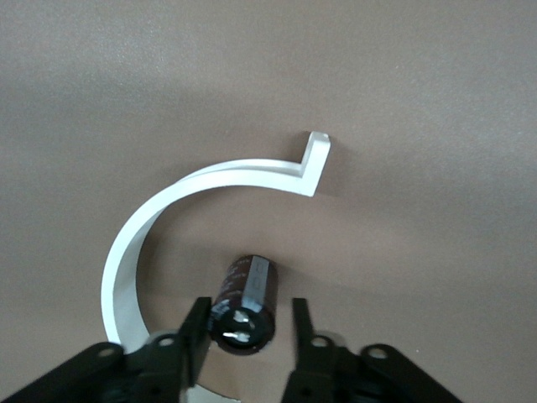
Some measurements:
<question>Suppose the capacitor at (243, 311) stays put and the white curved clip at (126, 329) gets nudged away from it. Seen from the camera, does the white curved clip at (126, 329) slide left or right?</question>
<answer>Left</answer>
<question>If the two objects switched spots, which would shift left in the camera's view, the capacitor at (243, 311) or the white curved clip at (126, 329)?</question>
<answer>The capacitor</answer>
